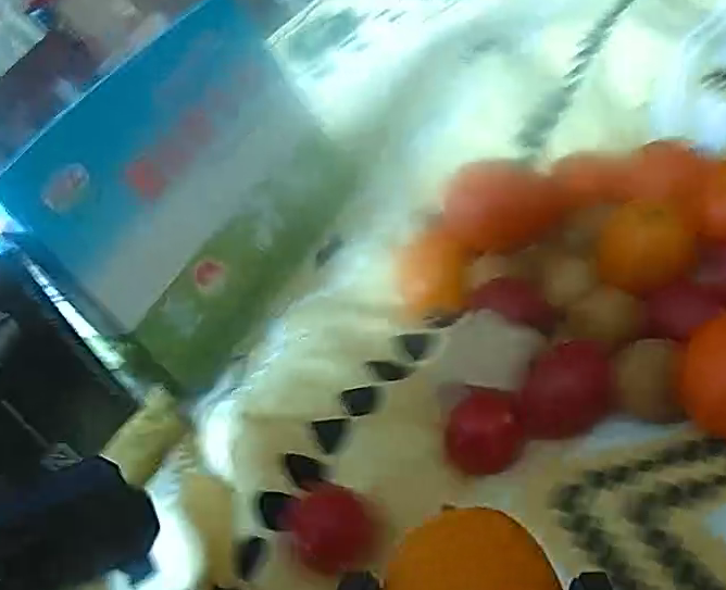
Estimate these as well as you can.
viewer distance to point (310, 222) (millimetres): 392
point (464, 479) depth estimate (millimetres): 192
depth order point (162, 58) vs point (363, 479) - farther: point (162, 58)
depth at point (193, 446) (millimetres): 293
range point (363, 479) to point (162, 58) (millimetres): 243
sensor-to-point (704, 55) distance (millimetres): 284
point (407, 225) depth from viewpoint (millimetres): 305
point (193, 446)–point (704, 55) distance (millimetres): 305
